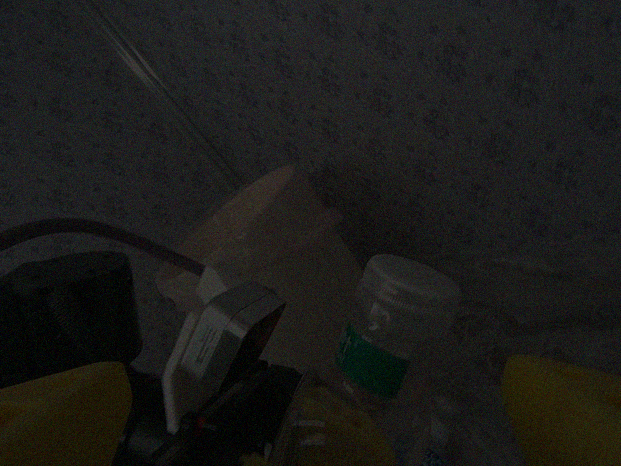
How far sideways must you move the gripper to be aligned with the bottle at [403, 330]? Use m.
Right by 0.034 meters.
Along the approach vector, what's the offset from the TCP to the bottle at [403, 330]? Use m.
0.045 meters.
